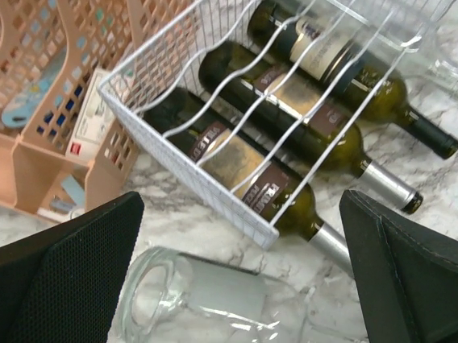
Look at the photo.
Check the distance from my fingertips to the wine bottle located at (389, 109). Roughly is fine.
about 311 millimeters
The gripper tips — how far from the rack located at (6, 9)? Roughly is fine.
about 391 millimeters
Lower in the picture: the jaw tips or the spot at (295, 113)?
the jaw tips
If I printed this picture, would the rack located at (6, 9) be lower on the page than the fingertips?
no
